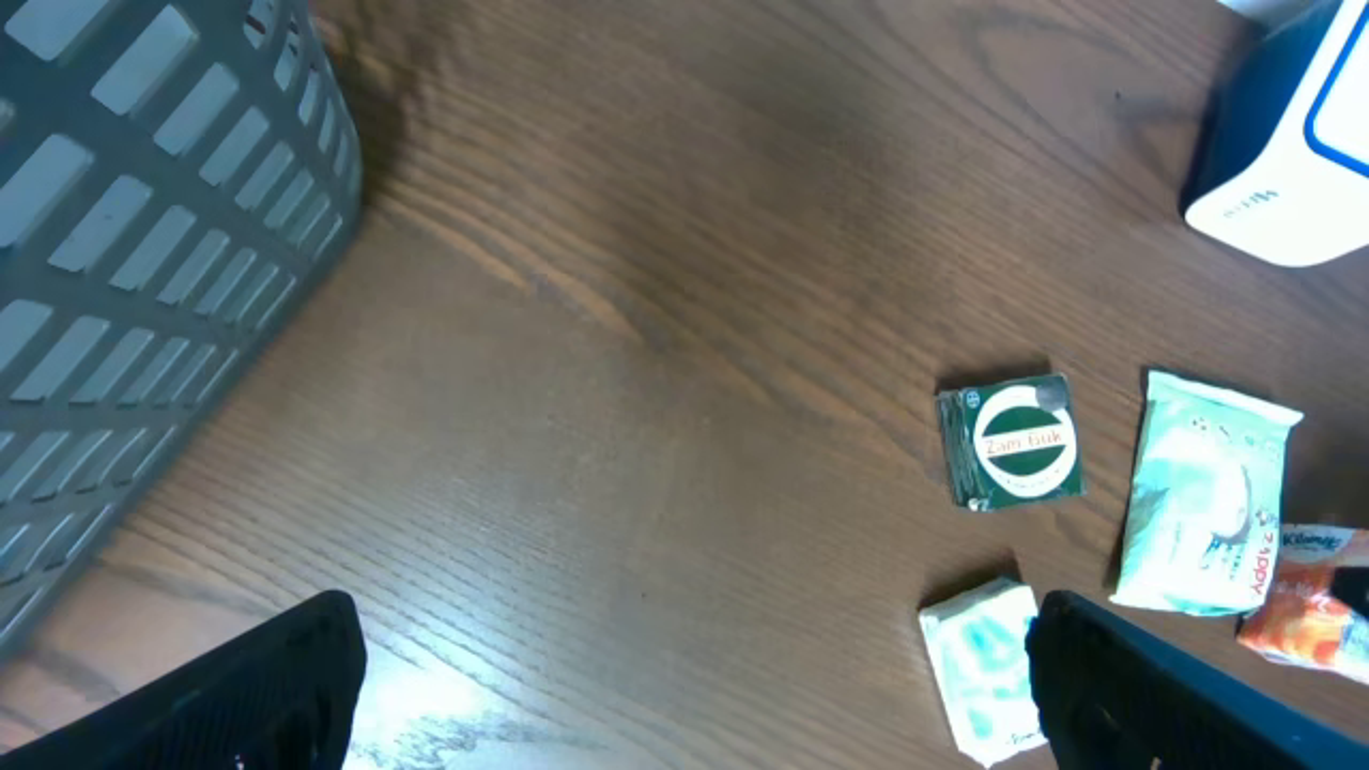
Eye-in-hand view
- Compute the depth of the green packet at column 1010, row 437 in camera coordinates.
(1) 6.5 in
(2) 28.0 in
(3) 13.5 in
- 3
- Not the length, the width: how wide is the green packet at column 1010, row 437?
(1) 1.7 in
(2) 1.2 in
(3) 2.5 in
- 3
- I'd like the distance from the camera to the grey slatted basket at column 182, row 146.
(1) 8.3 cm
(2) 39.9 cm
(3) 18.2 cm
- 3
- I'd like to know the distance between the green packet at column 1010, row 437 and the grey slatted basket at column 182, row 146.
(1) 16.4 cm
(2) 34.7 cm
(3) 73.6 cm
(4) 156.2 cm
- 2
